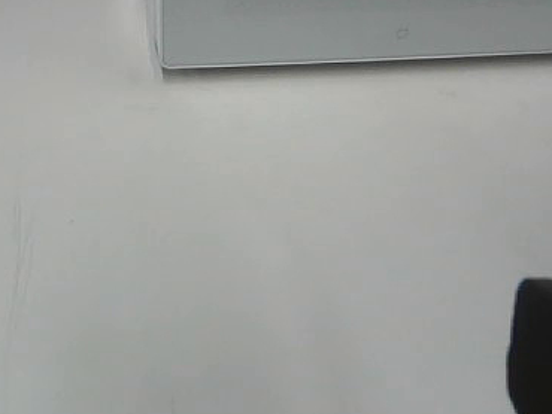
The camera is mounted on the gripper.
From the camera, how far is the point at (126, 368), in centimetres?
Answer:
about 39.2 centimetres
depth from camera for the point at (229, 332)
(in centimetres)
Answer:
about 41.3 centimetres
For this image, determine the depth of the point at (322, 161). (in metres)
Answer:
about 0.502 metres
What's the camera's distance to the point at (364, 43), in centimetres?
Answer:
about 53.3 centimetres
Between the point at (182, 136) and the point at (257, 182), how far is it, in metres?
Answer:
about 0.064 metres
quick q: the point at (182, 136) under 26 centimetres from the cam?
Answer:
nope
